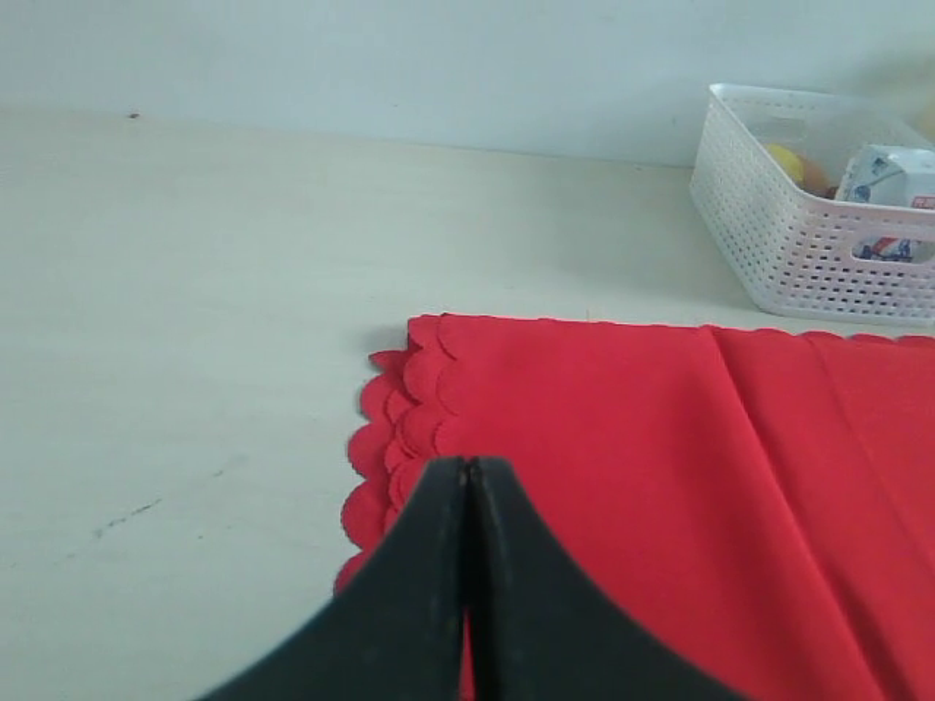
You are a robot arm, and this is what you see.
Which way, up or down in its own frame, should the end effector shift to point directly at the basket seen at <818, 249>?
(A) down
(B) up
A
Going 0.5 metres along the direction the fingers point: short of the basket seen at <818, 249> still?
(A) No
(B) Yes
A
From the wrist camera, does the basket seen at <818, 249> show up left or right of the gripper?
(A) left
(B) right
B
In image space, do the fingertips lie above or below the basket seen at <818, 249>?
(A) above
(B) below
B
